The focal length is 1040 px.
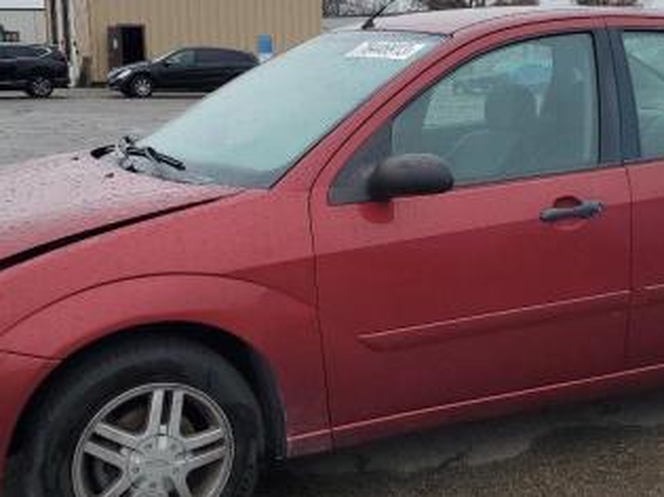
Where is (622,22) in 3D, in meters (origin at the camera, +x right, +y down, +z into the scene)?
(1.06, -0.83, 3.76)

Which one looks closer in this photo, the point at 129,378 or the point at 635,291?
the point at 129,378

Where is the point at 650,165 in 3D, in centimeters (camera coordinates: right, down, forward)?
(111, -29, 360)

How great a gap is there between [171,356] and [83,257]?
0.37 metres

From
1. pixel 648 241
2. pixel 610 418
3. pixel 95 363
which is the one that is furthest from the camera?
pixel 610 418

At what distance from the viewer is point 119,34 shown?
111 ft

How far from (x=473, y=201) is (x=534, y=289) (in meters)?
0.37

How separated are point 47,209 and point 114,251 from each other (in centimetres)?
39

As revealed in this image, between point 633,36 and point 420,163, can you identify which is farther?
point 633,36

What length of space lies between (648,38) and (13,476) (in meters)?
2.70

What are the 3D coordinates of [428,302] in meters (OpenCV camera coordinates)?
(0.30, 0.17, 3.24)

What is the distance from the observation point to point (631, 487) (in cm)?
356

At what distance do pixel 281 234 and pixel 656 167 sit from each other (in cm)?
141

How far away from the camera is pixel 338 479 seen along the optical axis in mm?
3665

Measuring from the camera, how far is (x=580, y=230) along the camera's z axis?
3436mm

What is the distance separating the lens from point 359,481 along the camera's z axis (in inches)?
144

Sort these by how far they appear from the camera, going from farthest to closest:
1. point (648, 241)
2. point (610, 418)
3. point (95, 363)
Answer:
point (610, 418) → point (648, 241) → point (95, 363)

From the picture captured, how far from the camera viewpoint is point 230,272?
3.00 m

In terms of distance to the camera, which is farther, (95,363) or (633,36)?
(633,36)

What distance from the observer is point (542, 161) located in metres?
3.49

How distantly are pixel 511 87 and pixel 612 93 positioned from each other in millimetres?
376

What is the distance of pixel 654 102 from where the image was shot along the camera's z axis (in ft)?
12.1

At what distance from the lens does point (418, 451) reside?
388cm
